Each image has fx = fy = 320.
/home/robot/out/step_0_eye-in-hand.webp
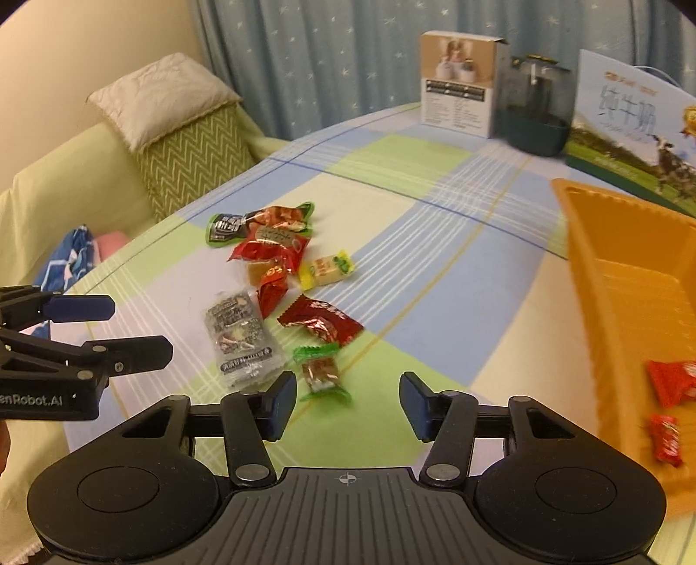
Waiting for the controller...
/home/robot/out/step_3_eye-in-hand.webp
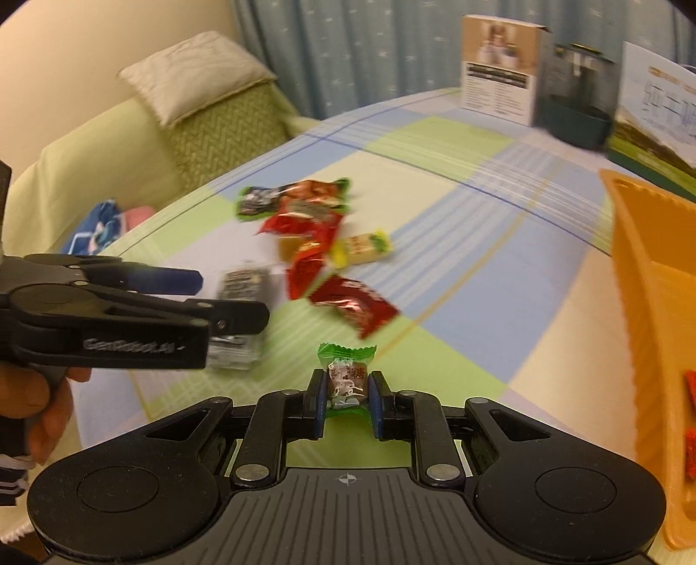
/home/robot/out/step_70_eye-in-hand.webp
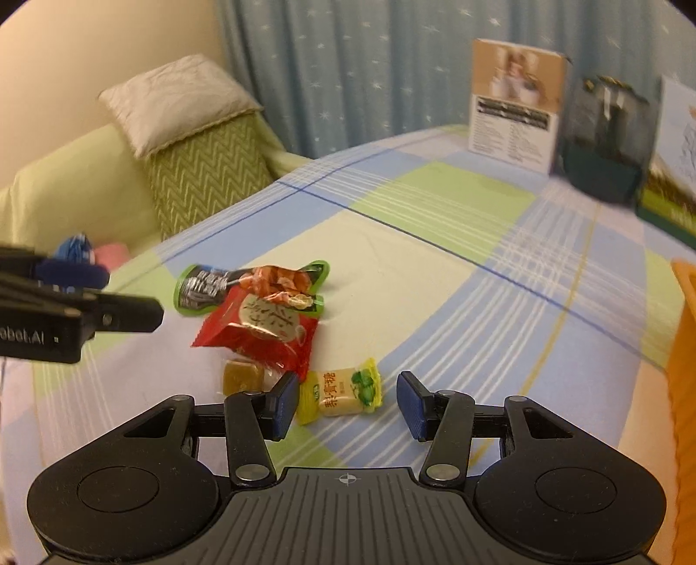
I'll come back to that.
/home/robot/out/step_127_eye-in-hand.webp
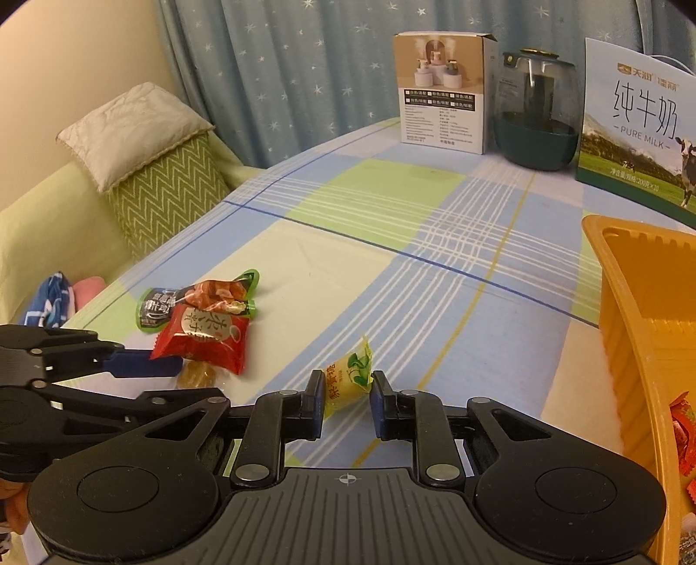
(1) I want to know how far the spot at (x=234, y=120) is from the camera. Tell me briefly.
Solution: Roughly 105 centimeters.
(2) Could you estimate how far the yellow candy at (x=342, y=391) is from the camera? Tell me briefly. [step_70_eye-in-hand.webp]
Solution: Somewhere near 16 centimeters.
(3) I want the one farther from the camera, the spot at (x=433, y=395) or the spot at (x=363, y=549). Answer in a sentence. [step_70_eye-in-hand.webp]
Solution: The spot at (x=433, y=395) is the more distant one.
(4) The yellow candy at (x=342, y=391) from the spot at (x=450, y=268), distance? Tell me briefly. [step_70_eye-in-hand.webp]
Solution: About 13 centimeters apart.
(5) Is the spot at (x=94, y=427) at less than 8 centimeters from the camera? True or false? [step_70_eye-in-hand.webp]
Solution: false
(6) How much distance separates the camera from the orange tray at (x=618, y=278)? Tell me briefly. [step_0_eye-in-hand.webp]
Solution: Depth: 23 centimeters.
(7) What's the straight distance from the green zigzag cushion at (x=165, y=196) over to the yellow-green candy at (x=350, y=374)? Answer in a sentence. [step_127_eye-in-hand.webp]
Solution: My estimate is 98 centimeters.
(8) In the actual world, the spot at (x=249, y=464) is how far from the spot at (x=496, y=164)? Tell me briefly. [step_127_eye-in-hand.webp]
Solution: Approximately 45 centimeters.
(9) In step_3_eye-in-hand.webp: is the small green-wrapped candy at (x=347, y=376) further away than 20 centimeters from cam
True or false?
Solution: false
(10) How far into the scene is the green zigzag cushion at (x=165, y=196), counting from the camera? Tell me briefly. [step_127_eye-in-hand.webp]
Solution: Looks like 86 centimeters.
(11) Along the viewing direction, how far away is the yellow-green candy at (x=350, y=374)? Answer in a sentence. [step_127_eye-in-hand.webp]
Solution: It's about 14 centimeters away.
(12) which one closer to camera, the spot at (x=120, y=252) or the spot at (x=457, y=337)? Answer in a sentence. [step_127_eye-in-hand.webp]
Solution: The spot at (x=457, y=337) is in front.
